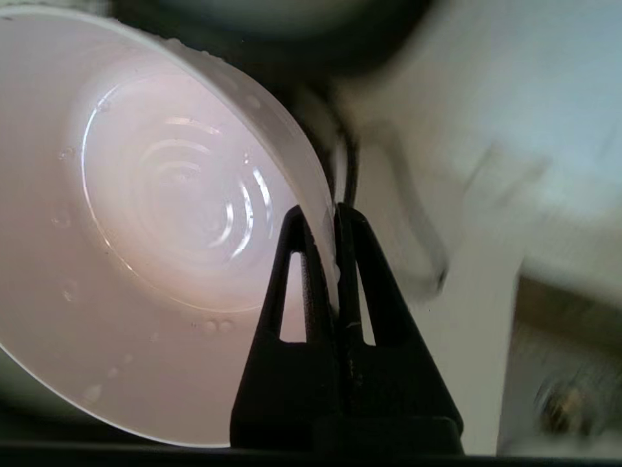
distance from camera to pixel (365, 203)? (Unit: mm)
489mm
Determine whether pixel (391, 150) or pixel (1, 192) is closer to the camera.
pixel (1, 192)
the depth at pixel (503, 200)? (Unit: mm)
531mm
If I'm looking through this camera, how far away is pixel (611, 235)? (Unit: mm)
539mm
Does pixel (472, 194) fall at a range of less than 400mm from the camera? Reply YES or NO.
NO
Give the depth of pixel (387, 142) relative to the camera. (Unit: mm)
516mm
